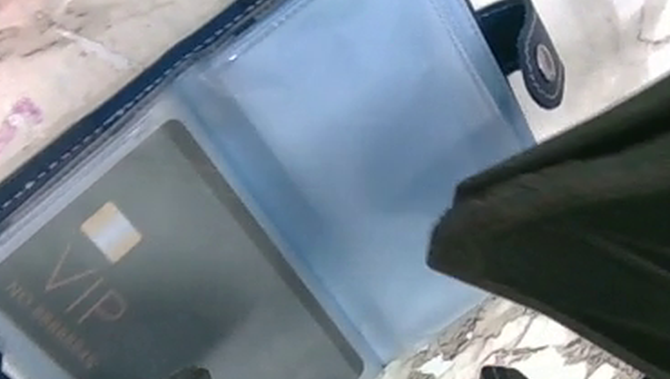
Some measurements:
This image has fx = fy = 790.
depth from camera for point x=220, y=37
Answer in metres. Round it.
0.18 m.
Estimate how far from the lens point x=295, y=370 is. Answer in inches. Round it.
8 in.
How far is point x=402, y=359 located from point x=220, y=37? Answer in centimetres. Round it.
11 cm.
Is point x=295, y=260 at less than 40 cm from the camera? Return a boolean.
True
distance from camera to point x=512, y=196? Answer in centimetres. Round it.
15 cm.
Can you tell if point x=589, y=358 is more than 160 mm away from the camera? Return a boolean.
True
